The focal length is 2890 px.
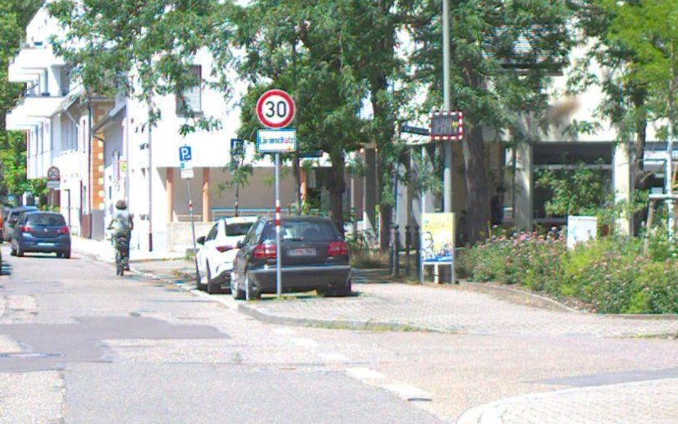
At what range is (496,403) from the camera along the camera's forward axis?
2343 centimetres

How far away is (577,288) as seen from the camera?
43865mm

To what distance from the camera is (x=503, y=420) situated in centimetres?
2147

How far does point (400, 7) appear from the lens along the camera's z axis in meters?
52.3
